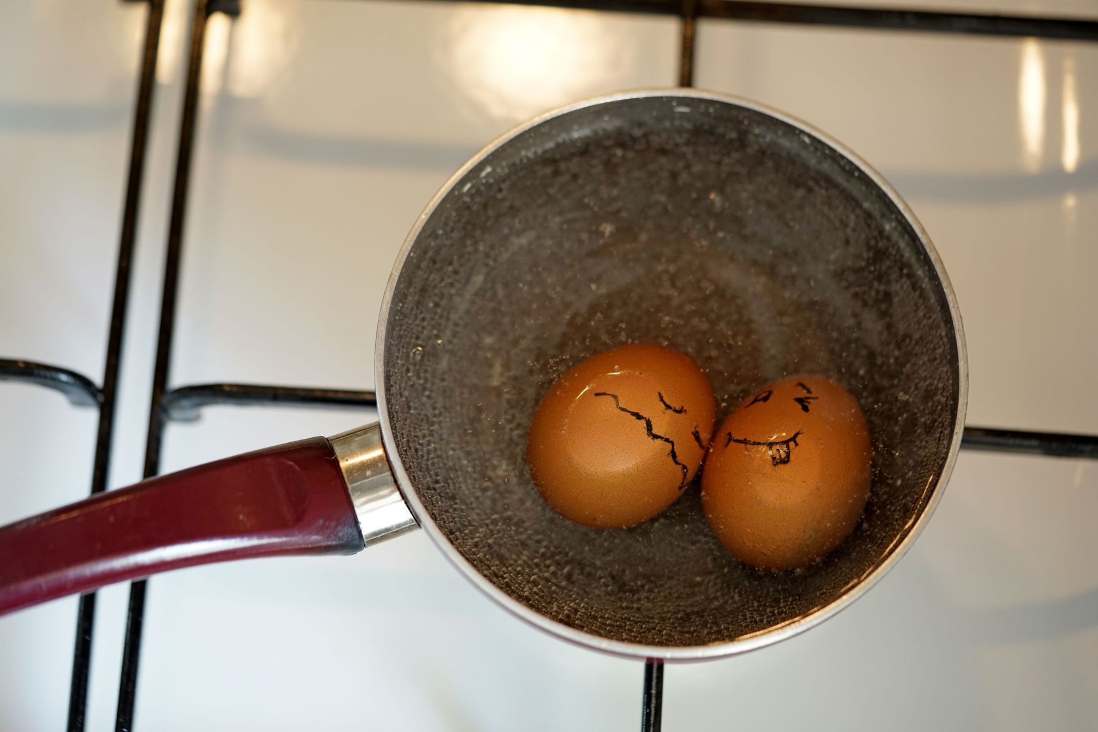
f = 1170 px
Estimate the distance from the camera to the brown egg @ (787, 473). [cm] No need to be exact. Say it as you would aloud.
Thirty centimetres
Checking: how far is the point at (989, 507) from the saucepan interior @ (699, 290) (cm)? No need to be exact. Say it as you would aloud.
Twelve centimetres
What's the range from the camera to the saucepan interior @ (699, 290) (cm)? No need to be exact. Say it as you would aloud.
Thirty-five centimetres
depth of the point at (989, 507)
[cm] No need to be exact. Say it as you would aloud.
Thirty-seven centimetres
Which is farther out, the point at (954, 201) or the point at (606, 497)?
The point at (954, 201)
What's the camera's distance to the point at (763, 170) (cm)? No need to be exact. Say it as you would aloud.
Thirty-four centimetres
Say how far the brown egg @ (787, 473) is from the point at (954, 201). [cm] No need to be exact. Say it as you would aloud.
Fourteen centimetres
